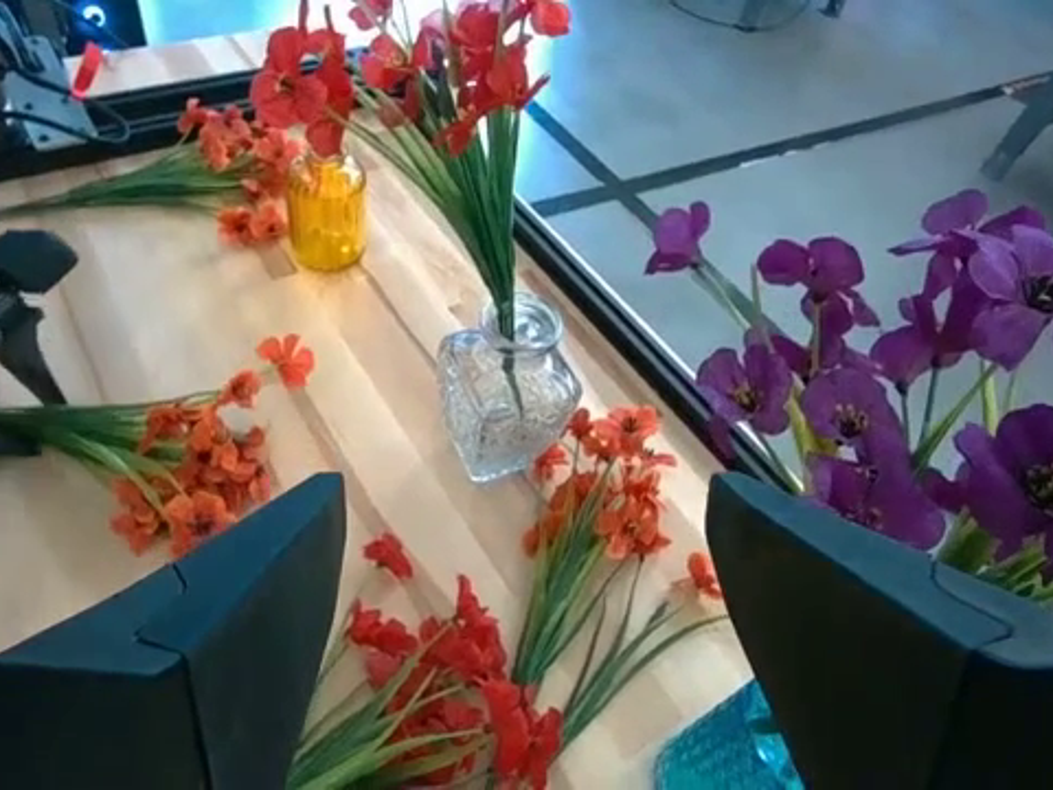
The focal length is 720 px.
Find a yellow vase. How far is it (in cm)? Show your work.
Position in the image: (327, 176)
Edge pixels: (288, 212), (365, 212)
Size in pixels = 365 − 288 = 77 px
Real size ≈ 6.0 cm
Depth = focal length × real size ÷ size in pixels = 720 × 6.0 ÷ 77 = 56.1 cm
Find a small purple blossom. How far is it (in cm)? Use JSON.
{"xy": [1043, 292], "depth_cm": 15.9}
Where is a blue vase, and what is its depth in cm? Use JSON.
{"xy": [727, 755], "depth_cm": 30.0}
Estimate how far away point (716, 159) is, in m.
2.40
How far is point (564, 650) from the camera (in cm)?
40.4
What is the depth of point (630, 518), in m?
0.42
